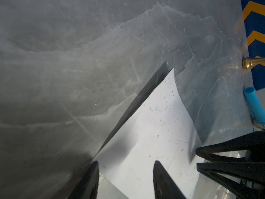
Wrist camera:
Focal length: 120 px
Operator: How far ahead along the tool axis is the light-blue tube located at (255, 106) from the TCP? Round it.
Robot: 9 in.
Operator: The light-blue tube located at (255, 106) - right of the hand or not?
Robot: Yes.
